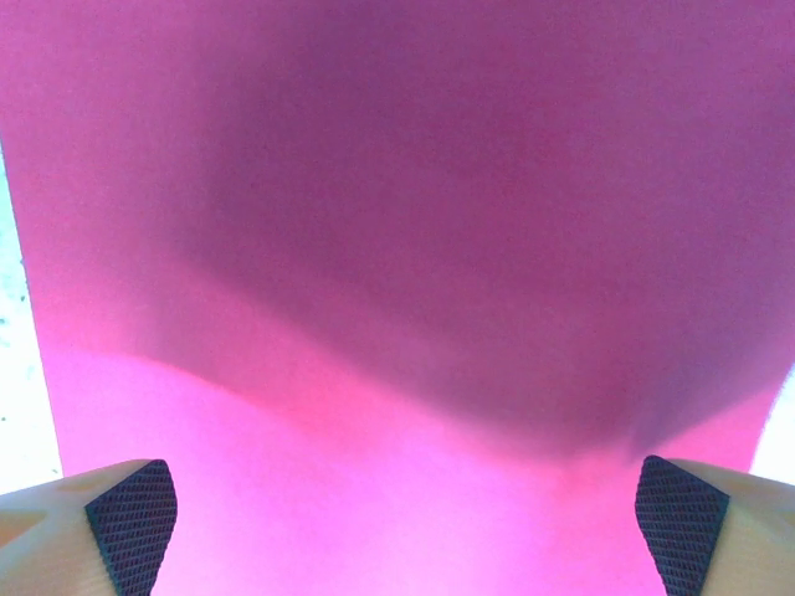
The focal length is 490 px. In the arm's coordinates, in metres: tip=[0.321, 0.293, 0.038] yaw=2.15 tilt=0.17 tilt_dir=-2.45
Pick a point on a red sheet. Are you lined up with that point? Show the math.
Red sheet: pixel (399, 267)
Where the gripper would land: (407, 410)
Error right in the image: about -0.002 m
Error up in the image: about 0.036 m
Image right, in the arm's axes = (cos(yaw), sin(yaw)) = (cos(2.15), sin(2.15)) = (-0.547, 0.837)
Image up, in the arm's axes = (-sin(yaw), cos(yaw)) = (-0.837, -0.547)
Move = error right * image right + error up * image up = -0.002 * (-0.547, 0.837) + 0.036 * (-0.837, -0.547) = (-0.029, -0.021) m
Target = tip + move = (0.321, 0.293) + (-0.029, -0.021) = (0.292, 0.272) m
Distance to move = sqrt((-0.029)^2 + (-0.021)^2) = 0.036 m
Lined up (within 0.02 m)? 0.036 >= 0.02, so no
